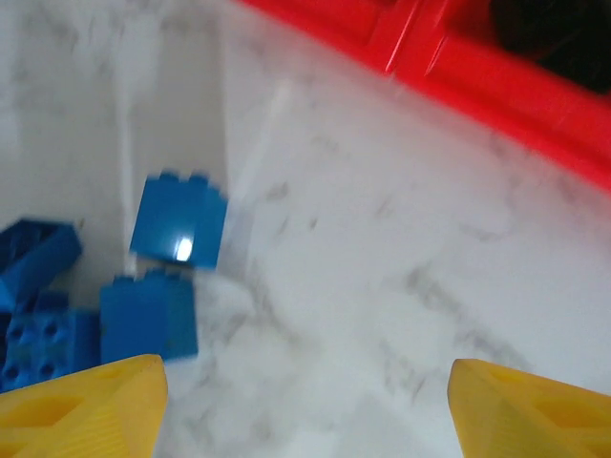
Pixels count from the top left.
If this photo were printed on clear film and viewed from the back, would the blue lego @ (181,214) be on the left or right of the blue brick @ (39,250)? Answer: left
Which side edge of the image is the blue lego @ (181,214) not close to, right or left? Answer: right
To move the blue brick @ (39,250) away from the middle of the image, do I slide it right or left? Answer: left
